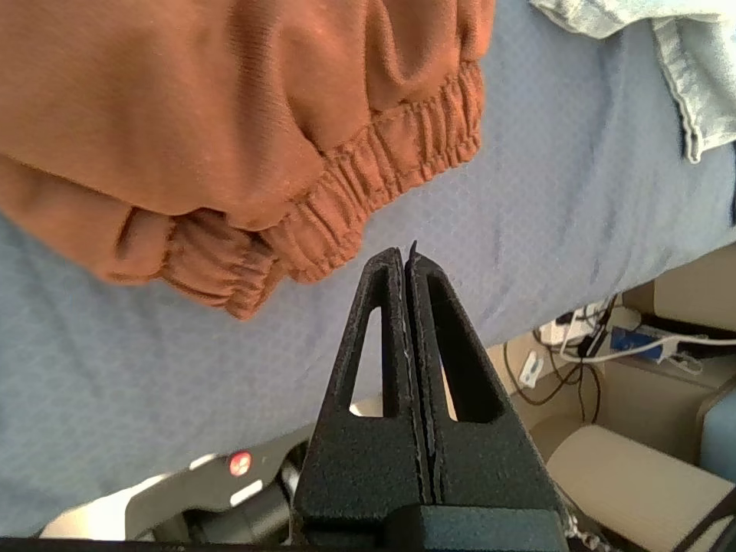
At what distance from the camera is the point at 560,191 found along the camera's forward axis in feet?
1.041

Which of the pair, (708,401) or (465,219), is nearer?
(465,219)

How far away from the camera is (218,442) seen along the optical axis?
23.7 cm

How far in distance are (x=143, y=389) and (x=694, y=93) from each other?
1.405 ft

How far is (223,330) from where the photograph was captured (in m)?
0.214

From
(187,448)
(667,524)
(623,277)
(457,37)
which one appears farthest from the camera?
(667,524)

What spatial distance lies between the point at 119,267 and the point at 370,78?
10.2 centimetres

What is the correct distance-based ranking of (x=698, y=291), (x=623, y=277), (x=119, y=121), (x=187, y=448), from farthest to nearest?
1. (x=698, y=291)
2. (x=623, y=277)
3. (x=187, y=448)
4. (x=119, y=121)

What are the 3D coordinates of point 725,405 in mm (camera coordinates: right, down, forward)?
(794, 289, 1113)

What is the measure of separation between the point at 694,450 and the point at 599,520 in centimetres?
34.8

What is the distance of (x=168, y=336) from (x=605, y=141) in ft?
0.962

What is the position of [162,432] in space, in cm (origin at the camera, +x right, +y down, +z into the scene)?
(-9.0, 6.8, 21.4)

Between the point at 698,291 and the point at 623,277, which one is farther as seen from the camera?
the point at 698,291

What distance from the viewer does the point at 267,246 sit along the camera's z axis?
0.572ft

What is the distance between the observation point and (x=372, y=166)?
0.182 meters

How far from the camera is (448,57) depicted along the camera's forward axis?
16.8 centimetres

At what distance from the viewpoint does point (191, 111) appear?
13.0 cm

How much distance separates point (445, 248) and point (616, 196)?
17.0cm

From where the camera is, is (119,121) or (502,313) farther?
(502,313)

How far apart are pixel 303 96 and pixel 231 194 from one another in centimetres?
3.8

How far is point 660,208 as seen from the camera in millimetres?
407

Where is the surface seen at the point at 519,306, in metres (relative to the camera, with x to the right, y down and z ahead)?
(0.100, 0.020, 0.333)

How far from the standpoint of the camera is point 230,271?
172 millimetres
